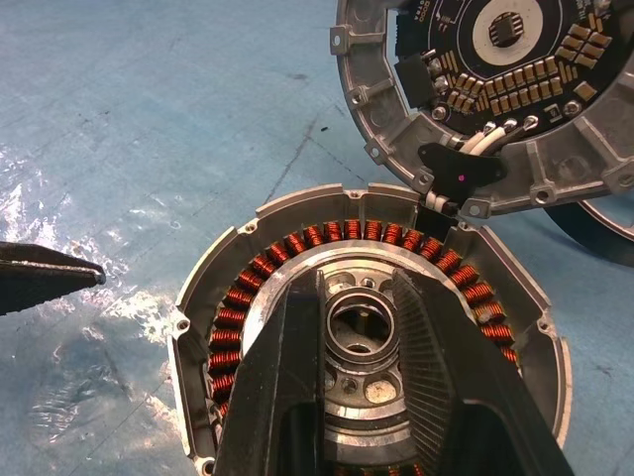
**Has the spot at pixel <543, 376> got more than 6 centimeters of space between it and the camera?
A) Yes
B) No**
A

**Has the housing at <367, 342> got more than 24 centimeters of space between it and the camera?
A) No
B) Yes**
A

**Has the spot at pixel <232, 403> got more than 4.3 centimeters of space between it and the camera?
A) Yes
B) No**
A

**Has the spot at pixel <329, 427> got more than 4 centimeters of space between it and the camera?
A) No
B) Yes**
B

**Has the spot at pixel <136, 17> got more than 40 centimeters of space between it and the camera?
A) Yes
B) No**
B

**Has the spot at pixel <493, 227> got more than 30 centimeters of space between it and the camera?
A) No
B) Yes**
A

